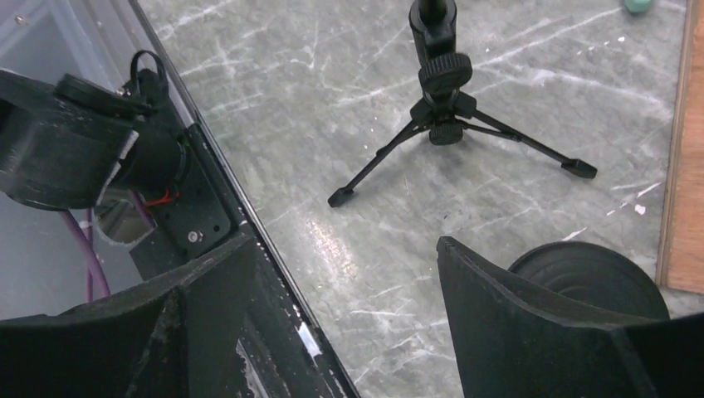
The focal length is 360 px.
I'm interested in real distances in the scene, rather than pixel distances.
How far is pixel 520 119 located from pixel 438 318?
0.17 metres

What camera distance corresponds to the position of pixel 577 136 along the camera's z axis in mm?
269

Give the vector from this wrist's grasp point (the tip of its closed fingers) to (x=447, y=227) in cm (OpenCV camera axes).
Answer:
(7.6, 0.5, 13.8)

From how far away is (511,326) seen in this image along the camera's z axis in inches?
2.95

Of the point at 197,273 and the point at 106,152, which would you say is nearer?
the point at 197,273

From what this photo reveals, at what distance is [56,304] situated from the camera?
1.243 ft

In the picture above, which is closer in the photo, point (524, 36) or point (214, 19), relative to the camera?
point (524, 36)

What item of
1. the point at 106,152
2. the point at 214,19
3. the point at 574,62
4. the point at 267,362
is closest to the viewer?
the point at 106,152

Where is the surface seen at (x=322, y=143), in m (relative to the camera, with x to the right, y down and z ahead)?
(-0.032, -0.048, 0.320)

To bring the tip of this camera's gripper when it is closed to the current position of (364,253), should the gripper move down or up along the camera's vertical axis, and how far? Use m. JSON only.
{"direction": "down", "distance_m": 0.028}

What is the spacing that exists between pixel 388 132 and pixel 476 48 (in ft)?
0.32

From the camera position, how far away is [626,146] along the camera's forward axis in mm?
260

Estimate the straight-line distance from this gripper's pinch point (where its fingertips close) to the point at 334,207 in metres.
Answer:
0.16

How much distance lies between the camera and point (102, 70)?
0.39 metres

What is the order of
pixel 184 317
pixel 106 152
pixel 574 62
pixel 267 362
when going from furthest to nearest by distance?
pixel 267 362
pixel 574 62
pixel 106 152
pixel 184 317

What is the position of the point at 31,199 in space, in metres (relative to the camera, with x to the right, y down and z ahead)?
(-0.202, 0.001, 0.221)

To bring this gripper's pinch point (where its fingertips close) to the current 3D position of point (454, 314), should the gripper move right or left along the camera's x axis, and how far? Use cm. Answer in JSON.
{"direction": "right", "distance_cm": 3.8}

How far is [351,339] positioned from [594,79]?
0.914ft

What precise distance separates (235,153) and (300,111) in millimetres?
75

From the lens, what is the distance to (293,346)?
0.31 m

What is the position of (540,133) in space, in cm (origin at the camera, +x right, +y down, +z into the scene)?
(13.9, -4.9, 27.5)

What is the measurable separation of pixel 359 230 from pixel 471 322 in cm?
20.6

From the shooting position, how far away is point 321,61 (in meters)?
0.33

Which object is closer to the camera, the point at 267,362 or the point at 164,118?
the point at 267,362

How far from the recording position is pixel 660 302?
0.24 m

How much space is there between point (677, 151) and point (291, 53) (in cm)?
31.4

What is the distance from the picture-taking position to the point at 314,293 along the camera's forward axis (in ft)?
1.02
